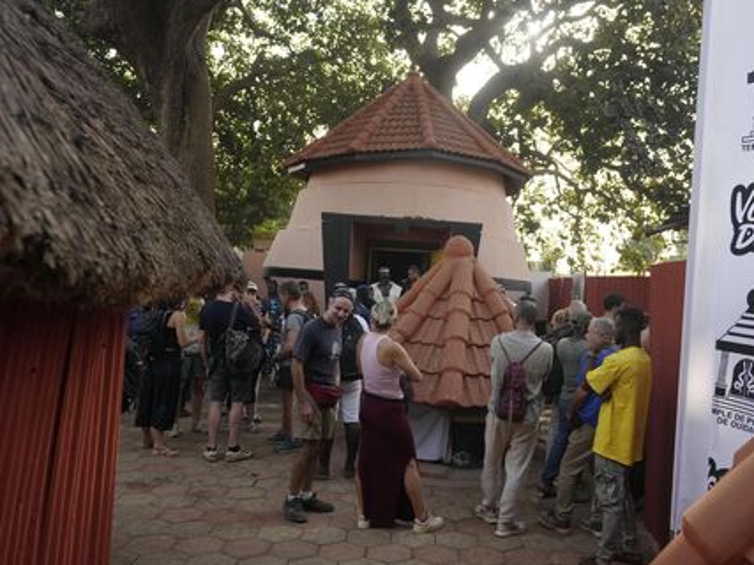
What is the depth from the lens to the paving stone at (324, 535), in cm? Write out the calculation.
Edges: (302, 533), (346, 536)
Actual size parallel to the image plane ≈ 37.1 cm
Apparent size = sqrt((346 - 302)^2 + (536 - 533)^2) = 44 px
Focal length ≈ 640 px
Depth = focal length * actual size / apparent size = 640 * 37.1 / 44 = 539.6 cm
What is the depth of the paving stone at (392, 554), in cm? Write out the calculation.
Edges: (367, 554), (411, 554)
Actual size parallel to the image plane ≈ 35.2 cm
Apparent size = 411 - 367 = 44 px
Depth = focal length * actual size / apparent size = 640 * 35.2 / 44 = 512.0 cm
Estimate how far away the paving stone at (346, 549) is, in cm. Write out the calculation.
Edges: (319, 549), (366, 550)
Actual size parallel to the image plane ≈ 37.5 cm
Apparent size = sqrt((366 - 319)^2 + (550 - 549)^2) = 47 px
Depth = focal length * actual size / apparent size = 640 * 37.5 / 47 = 510.6 cm
